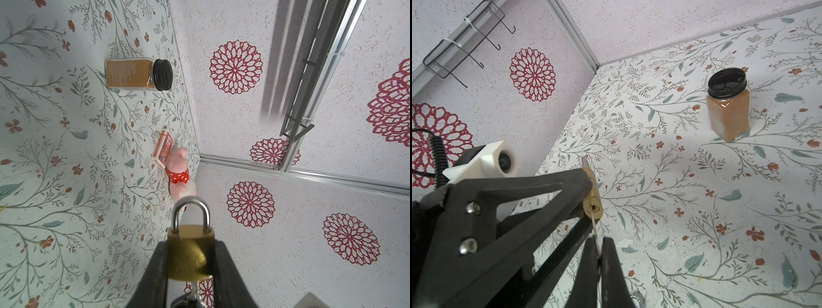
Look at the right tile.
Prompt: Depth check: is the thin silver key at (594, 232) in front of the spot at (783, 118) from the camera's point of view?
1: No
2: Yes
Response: 2: Yes

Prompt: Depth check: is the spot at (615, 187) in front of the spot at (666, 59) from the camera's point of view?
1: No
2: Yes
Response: 2: Yes

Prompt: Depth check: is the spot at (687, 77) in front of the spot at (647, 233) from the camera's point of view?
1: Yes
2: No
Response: 2: No

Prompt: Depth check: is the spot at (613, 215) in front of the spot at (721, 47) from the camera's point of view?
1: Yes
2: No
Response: 1: Yes

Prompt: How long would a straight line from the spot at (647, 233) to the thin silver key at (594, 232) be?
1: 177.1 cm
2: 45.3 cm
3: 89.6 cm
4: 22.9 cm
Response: 4: 22.9 cm

